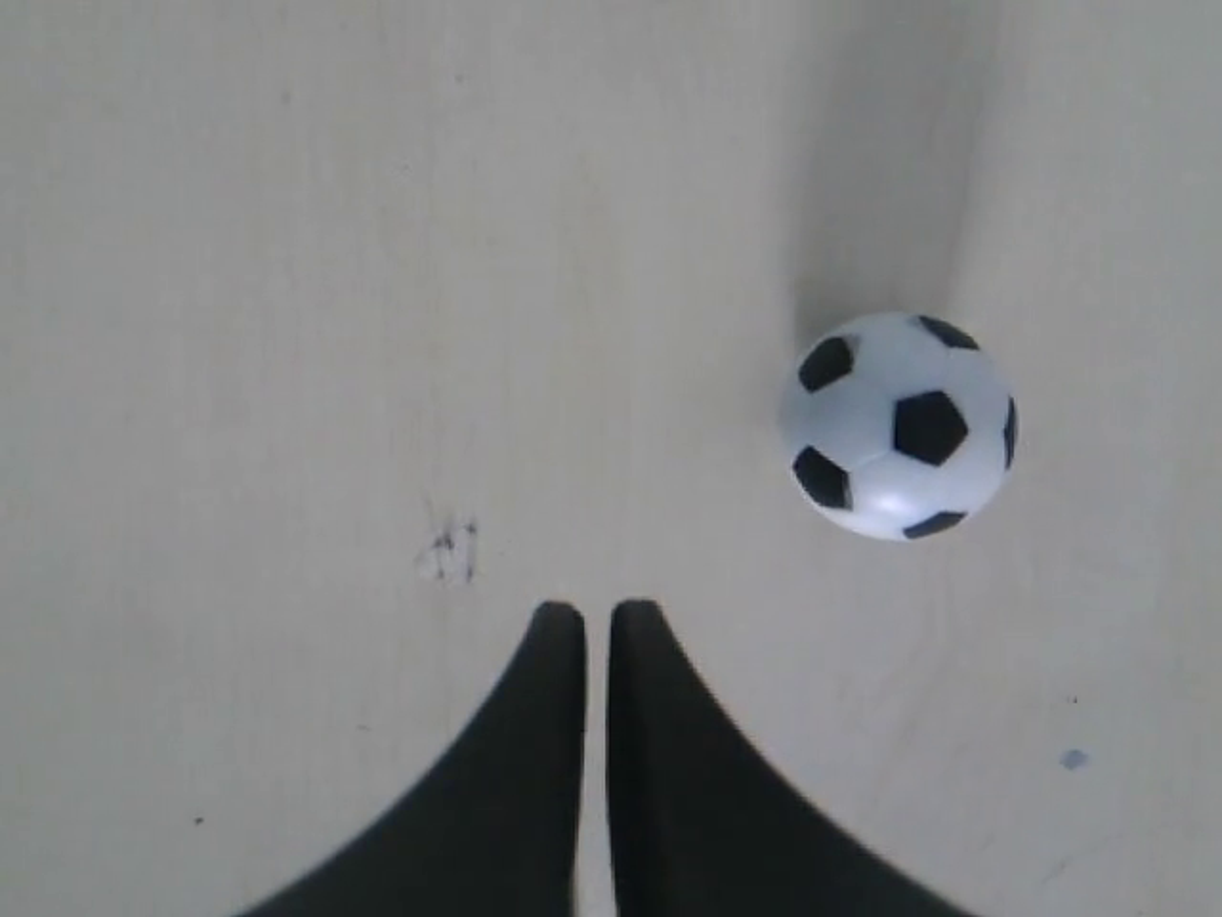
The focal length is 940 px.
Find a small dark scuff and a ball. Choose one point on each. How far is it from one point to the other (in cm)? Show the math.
Small dark scuff: at (449, 551), depth ≈ 16.9 cm
Ball: at (898, 426), depth ≈ 13.3 cm
Offset across the image ≈ 7.3 cm
Depth offset = 16.9 - 13.3 = 3.6 cm
Total distance = √(offset across the image² + depth offset²) = √(7.3² + 3.6²) = 8.1 cm
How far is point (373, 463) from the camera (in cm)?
16.5
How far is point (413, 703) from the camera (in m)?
0.174
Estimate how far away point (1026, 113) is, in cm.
16.0
